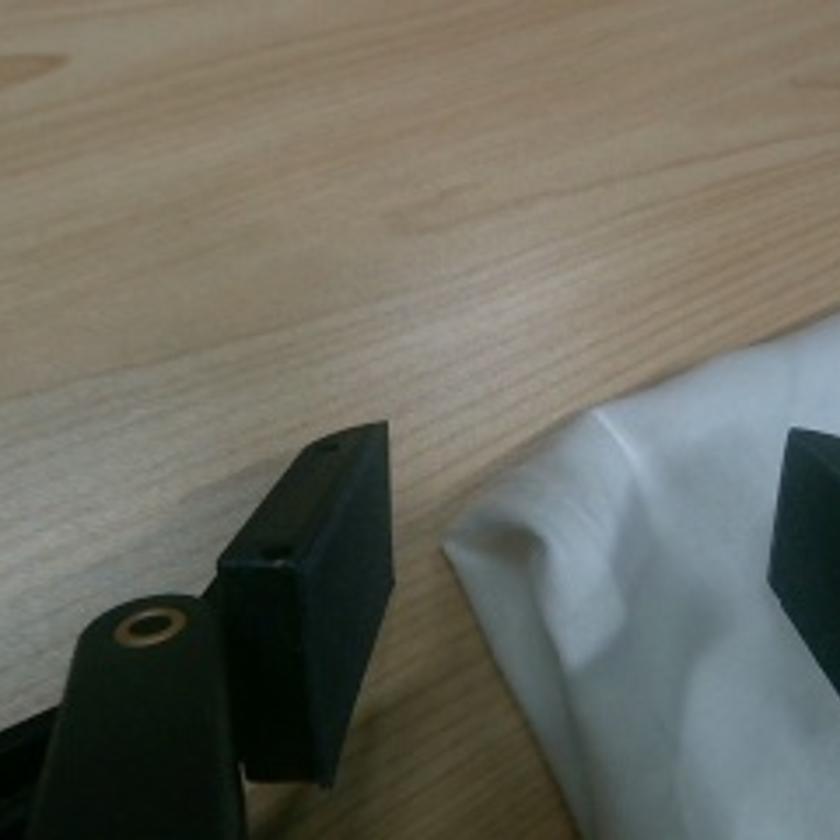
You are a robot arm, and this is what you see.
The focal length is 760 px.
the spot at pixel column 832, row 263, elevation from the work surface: 0.00 meters
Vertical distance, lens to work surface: 0.11 meters
